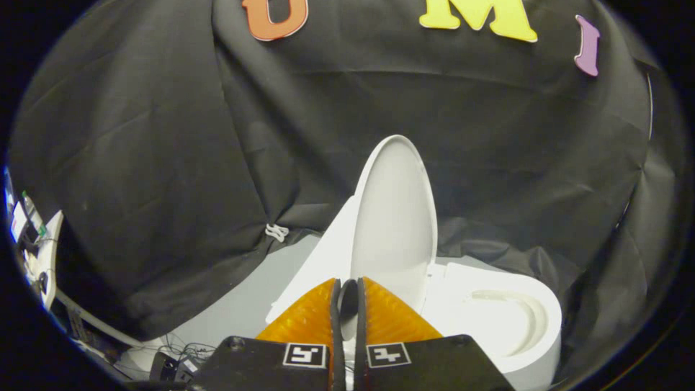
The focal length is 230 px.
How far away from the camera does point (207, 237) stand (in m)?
0.98

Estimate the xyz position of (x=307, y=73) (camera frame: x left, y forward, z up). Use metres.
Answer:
(0.158, 0.777, 0.546)

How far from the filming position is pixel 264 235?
122.2cm

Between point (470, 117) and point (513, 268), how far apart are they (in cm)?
90.1

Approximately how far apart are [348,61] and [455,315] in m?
0.94

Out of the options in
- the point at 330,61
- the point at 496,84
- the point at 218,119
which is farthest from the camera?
the point at 218,119

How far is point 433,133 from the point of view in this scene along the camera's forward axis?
794mm

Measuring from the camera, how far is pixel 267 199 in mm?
1178

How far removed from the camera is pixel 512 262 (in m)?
0.94

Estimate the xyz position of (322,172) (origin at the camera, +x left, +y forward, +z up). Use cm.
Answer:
(12.1, 110.7, 12.6)

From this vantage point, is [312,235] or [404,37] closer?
[404,37]

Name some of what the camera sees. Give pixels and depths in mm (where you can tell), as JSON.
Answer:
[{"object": "toilet lid", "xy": [392, 214]}, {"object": "grey floor", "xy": [245, 301], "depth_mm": 881}]

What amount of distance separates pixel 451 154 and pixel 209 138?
101.4cm

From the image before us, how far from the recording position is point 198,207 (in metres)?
0.91

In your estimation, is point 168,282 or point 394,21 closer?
point 394,21

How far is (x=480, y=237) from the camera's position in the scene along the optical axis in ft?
3.37

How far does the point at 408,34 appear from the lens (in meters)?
0.56

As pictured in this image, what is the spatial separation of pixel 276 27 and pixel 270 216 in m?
1.07
